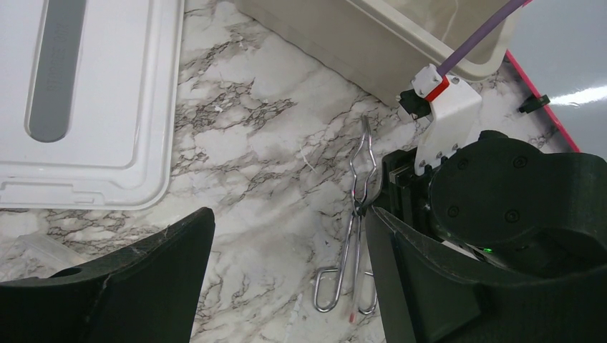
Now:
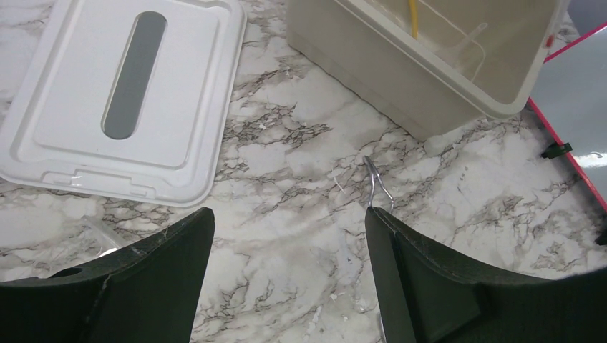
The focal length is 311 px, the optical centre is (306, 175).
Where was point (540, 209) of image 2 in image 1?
hidden
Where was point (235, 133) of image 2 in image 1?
[188, 119]
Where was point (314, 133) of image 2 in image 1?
[277, 111]
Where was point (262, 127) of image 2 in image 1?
[218, 110]
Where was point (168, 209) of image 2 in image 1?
[123, 213]
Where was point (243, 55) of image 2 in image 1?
[186, 27]
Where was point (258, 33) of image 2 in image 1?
[202, 0]
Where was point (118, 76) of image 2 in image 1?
[37, 66]
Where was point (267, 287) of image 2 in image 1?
[242, 282]
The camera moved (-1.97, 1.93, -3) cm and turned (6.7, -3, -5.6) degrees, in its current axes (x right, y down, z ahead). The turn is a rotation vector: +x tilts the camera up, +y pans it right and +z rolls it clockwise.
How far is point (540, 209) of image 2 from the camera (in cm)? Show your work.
Match in image 1: hidden, so can't triangulate
Depth by eye ≈ 46.1 cm
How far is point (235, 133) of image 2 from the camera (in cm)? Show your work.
Match in image 1: (188, 119)
Lens distortion: small
Without the rotation = (188, 119) rotated by (-6.7, 3, 5.6) degrees = (212, 147)
Shift in x = 212 - 235 = -23 px
Pixels from centre = 212 - 306 = -94 px
Depth = (focal length · move right - pixels from centre · move ahead) / shift = (311 · (-1.97) - (-94) · (-3)) / (-23) = (-612.67 - 282) / (-23) = -894.67 / (-23) = 38.9 cm
